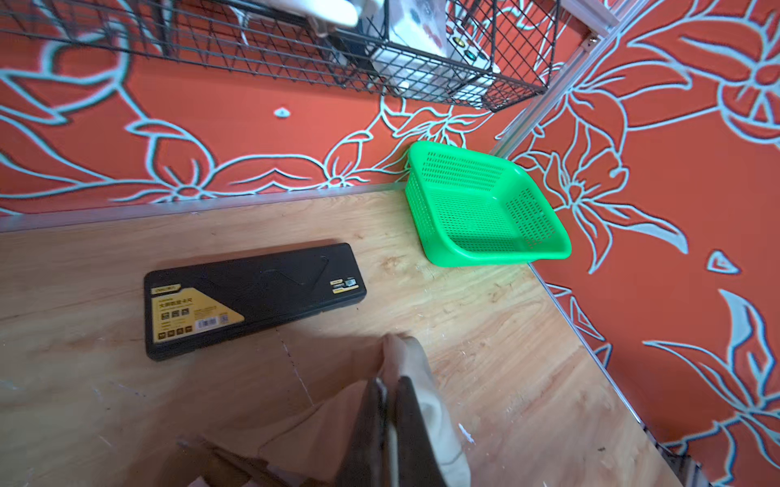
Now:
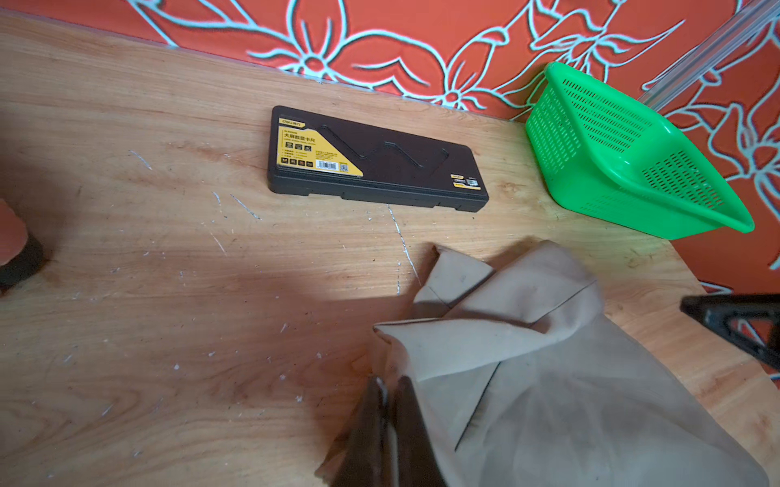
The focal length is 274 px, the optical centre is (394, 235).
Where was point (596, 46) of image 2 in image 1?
[448, 124]
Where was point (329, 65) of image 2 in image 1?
[204, 188]
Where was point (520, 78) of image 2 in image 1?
[393, 155]
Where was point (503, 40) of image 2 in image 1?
[368, 137]
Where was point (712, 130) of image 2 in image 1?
[544, 171]
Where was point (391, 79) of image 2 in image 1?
[272, 183]
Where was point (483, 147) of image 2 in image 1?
[366, 228]
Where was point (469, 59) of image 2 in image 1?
[341, 154]
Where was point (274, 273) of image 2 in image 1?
[167, 446]
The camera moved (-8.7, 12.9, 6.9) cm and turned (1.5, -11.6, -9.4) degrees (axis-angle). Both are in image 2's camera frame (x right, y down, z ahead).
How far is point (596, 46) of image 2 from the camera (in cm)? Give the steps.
Same point in image 1: (448, 124)
Lens distortion: small, but non-square pixels can throw off triangulation
Estimated depth: about 46.0 cm
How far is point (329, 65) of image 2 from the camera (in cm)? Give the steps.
Same point in image 1: (204, 188)
Lens distortion: small, but non-square pixels can throw off triangulation
Estimated depth: about 37.4 cm
